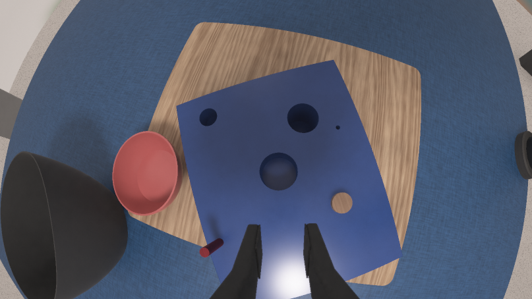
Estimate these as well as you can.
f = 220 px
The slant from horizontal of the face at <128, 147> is 81°.
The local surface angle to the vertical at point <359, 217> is 90°.
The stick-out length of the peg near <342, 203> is 0.6 centimeters.
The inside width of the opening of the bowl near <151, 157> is 8.7 centimeters.
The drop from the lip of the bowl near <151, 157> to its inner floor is 3.3 centimeters.
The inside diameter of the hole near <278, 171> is 3.2 centimeters.
